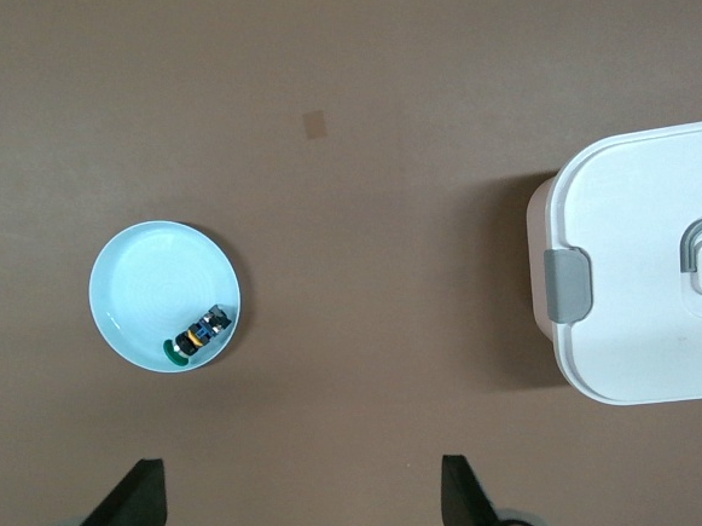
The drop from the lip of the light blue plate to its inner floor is 1.5 cm.
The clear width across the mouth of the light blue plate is 17.5 cm.
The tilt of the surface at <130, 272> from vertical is 90 degrees.
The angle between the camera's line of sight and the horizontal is 84 degrees.
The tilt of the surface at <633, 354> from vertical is 89 degrees.
